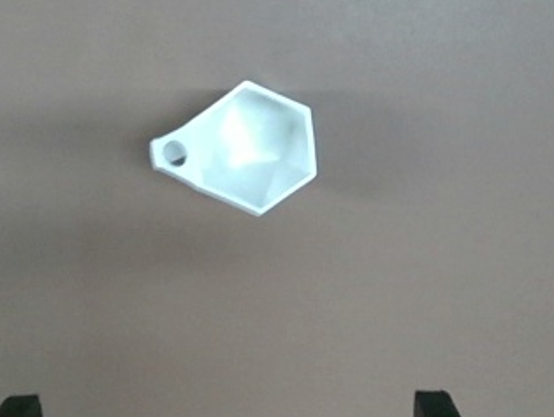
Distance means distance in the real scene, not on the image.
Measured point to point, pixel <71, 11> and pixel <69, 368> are two hundred ninety-one millimetres apart.
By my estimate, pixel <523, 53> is five hundred eight millimetres from the camera.
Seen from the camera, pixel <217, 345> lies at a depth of five hundred sixty-nine millimetres.
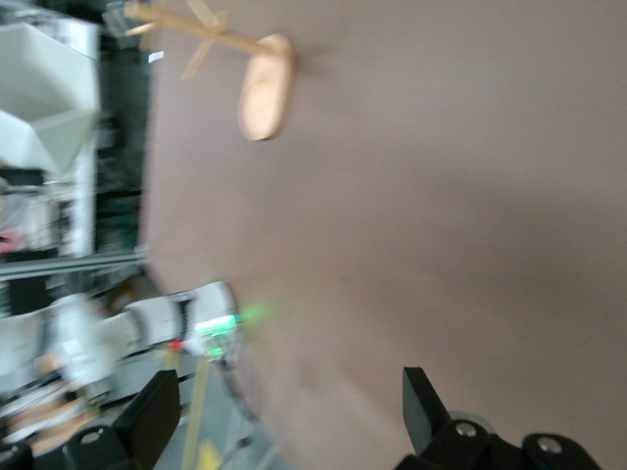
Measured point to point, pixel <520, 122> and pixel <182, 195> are one thousand forty-four millimetres apart.
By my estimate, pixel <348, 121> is six hundred seventy-eight millimetres from the camera.
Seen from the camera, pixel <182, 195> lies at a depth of one thousand two hundred forty-six millimetres.
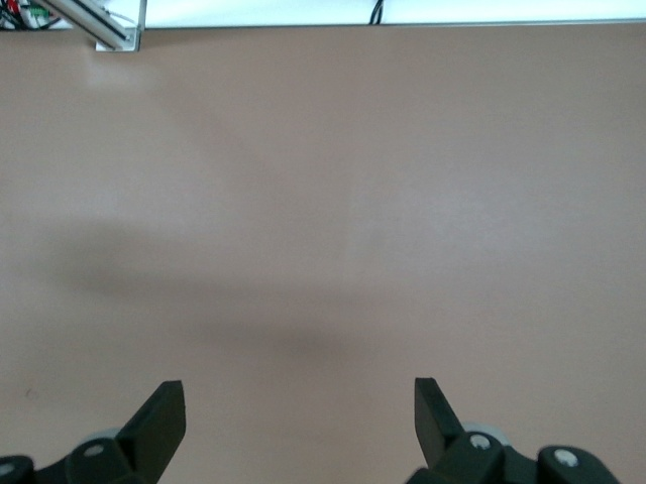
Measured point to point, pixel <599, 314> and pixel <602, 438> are one hundred seventy-five millimetres apart.
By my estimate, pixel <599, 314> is five hundred forty-six millimetres from the camera.
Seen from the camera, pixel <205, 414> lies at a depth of six hundred sixty-three millimetres.
